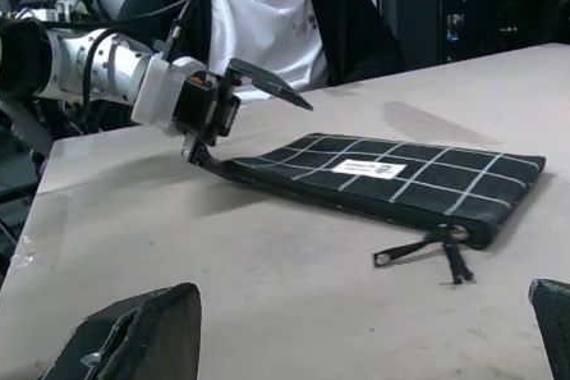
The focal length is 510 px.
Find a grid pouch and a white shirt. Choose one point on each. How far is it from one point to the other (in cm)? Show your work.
Grid pouch: at (456, 193), depth ≈ 33.3 cm
White shirt: at (263, 21), depth ≈ 88.6 cm
Difference across the image ≈ 39.6 cm
Depth difference = 88.6 - 33.3 = 55.3 cm
Straight-line distance = √(difference across the image² + depth difference²) = √(39.6² + 55.3²) = 68.0 cm
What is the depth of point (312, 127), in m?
0.575
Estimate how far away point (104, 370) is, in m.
0.065
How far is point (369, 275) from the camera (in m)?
0.289
